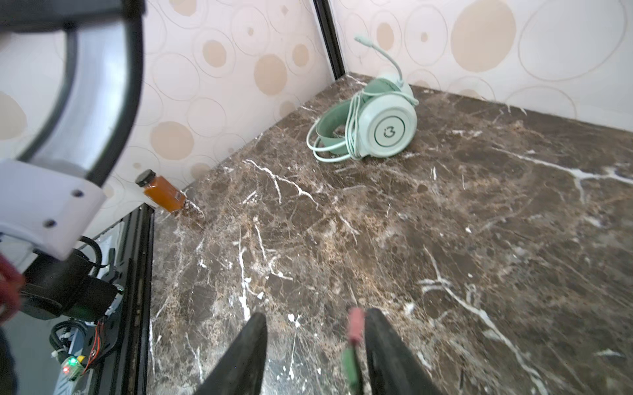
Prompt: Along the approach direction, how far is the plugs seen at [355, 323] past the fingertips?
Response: That'd be 10.8 cm.

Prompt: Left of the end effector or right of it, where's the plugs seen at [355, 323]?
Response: Right, that's it.

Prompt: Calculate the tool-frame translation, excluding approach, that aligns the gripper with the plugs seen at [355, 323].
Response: Move the gripper 4.8 cm to the right and 15.9 cm down.

